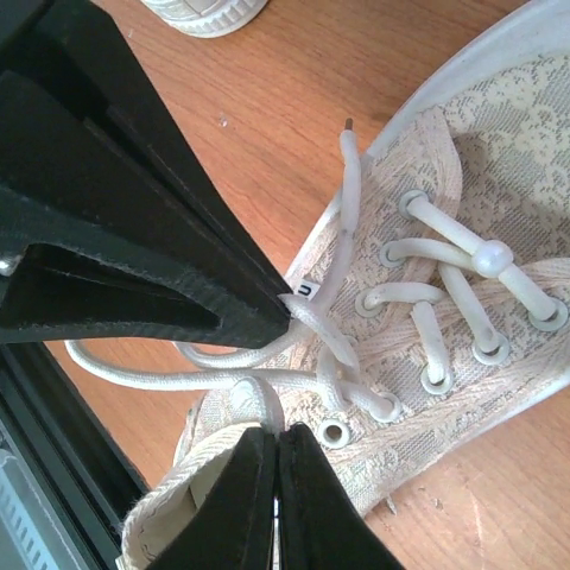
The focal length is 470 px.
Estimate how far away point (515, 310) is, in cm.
11.9
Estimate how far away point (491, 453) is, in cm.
17.1
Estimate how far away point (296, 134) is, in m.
0.210
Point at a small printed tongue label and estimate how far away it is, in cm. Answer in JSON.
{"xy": [303, 285], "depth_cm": 15.1}
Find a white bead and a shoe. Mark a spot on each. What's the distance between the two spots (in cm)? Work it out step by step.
White bead: pixel (493, 255), depth: about 11.5 cm
Shoe: pixel (473, 272), depth: about 12.6 cm
Gap across the image: about 0.4 cm
Depth gap = 12.6 - 11.5 = 1.1 cm
Straight-line distance = sqrt(gap across the image^2 + depth gap^2) = sqrt(0.4^2 + 1.1^2) = 1.2 cm
